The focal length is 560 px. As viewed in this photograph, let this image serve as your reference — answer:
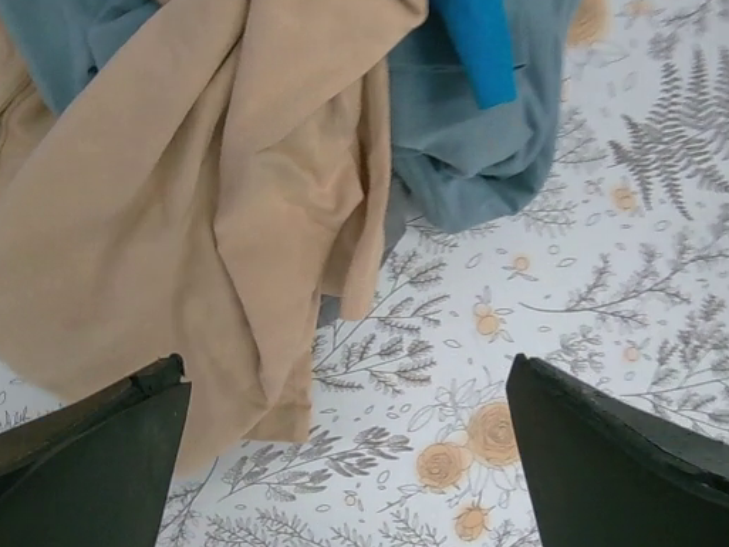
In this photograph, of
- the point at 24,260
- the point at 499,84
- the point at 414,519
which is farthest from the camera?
the point at 414,519

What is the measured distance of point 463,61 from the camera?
0.672 feet

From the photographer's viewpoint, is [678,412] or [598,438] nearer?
[598,438]

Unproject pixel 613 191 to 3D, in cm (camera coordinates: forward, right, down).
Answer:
(34.8, 15.3, -5.1)

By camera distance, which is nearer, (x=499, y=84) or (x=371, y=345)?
(x=499, y=84)

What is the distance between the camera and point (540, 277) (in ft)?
1.112

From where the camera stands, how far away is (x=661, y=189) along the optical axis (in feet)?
1.154

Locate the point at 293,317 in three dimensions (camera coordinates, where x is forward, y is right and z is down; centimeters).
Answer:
(26.9, -3.4, 2.1)

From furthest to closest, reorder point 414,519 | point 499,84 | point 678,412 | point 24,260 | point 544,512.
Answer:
point 678,412 > point 414,519 > point 24,260 > point 499,84 > point 544,512

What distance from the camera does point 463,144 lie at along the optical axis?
24.6cm

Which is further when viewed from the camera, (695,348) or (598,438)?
(695,348)

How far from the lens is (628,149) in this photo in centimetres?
35.1

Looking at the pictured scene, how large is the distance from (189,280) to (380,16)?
134 mm

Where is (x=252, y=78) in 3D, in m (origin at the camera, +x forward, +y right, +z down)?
(0.192, -0.038, -0.066)

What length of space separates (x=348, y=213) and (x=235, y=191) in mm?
54

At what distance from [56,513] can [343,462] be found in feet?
0.821

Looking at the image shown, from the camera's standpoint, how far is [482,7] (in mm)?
202

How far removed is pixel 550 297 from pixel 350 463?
156mm

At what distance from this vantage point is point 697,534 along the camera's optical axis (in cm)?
6.7

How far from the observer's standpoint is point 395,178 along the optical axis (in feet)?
0.962

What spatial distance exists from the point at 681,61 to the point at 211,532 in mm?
405

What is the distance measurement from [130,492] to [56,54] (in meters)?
0.201

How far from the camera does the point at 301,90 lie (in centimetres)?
19.2
